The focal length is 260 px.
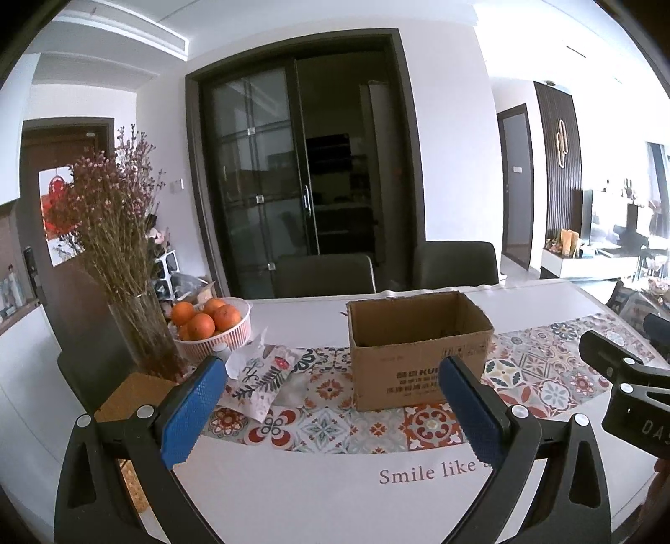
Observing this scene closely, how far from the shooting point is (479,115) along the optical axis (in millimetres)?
1209

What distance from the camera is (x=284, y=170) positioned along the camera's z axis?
1.609 meters

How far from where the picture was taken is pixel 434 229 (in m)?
1.548

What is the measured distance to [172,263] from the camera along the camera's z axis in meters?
1.750

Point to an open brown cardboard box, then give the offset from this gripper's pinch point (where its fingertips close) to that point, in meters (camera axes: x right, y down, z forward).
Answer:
[419, 356], offset (0.131, 0.072, 0.229)

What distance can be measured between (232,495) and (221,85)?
2219 mm

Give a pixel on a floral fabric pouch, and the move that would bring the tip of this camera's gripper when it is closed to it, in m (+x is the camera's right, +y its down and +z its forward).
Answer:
(260,377), offset (-0.135, 0.140, 0.320)

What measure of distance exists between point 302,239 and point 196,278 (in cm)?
85.1

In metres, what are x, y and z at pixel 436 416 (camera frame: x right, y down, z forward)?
(0.180, 0.229, 0.379)

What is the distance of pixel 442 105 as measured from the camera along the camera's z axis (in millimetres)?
1221

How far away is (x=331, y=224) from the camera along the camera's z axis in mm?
1869

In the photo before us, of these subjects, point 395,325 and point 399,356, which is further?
point 395,325

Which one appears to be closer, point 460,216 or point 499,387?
point 499,387

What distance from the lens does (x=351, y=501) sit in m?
0.260

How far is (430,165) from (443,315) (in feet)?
4.146

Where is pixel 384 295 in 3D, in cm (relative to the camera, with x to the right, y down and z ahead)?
(17.3, 3.5, 83.9)

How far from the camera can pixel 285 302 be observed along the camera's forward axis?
0.878 meters

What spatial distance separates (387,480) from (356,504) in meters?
0.058

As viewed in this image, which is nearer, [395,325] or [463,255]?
[395,325]
